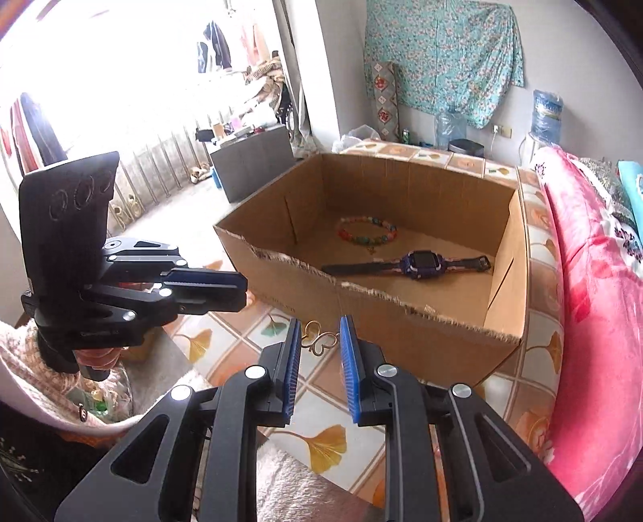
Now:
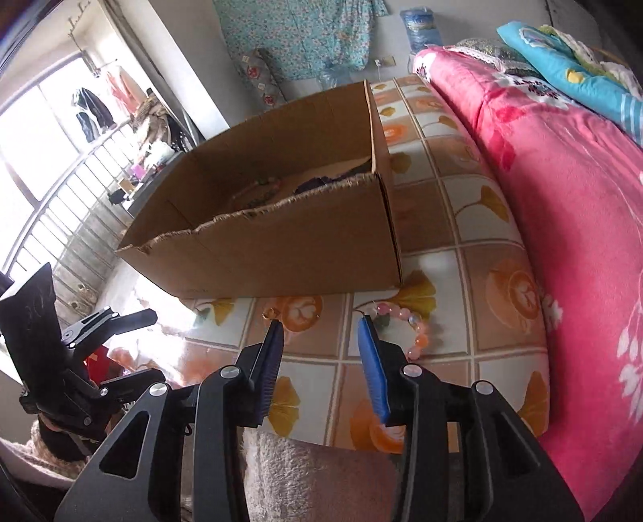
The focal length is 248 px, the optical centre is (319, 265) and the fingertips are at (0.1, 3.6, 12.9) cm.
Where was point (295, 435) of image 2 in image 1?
[326, 475]
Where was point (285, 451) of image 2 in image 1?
[305, 479]
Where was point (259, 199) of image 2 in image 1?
[372, 240]
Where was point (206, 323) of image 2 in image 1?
[277, 338]
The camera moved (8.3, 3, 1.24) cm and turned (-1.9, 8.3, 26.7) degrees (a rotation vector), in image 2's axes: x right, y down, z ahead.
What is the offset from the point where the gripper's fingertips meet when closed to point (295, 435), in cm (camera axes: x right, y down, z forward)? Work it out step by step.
Match in image 1: (326, 475)
Lens distortion: too large to triangulate
Estimated depth ~ 15.4 cm
Right of the camera ~ -1.8 cm
Down from the camera ~ 12.8 cm
From the fingertips = (right, down, depth) - fingertips = (-1.8, 12.8, 15.4) - (0.1, 3.6, 12.9) = (-1.9, 9.2, 2.5) cm
Would closing now pinch that exact spot? no
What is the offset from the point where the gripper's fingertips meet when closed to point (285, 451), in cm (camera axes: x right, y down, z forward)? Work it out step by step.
Match in image 1: (305, 479)
Lens distortion: too large to triangulate
Estimated depth ~ 16.8 cm
Right of the camera ~ -2.9 cm
Down from the camera ~ 16.0 cm
From the fingertips = (right, down, depth) - fingertips = (-2.9, 16.0, 16.8) - (0.1, 3.6, 12.9) = (-3.0, 12.4, 3.9) cm
Would closing now pinch that exact spot? no
